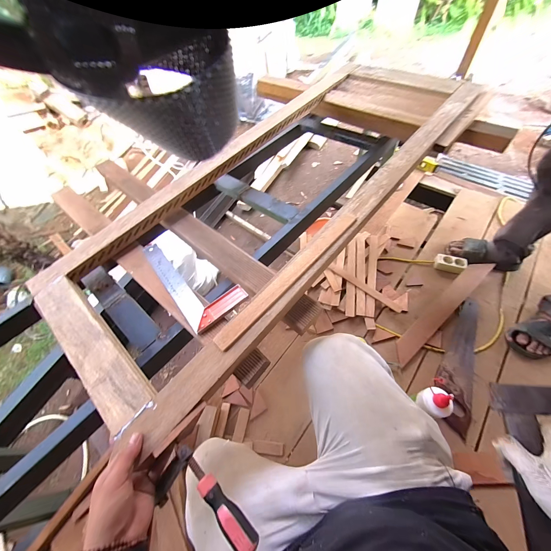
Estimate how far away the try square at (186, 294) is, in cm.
56.2
